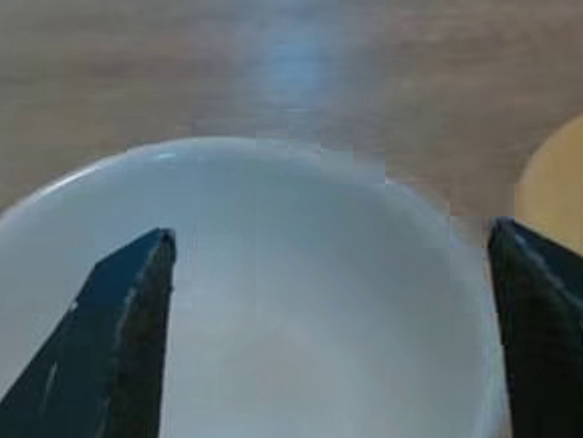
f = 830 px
Relative to the camera, the spot at pixel <493, 39> sits at a depth of 40 cm.
The camera is separated from the spot at pixel <347, 37> by 40 cm.
The wooden bench @ <214, 11> has a depth from the camera of 42 cm.
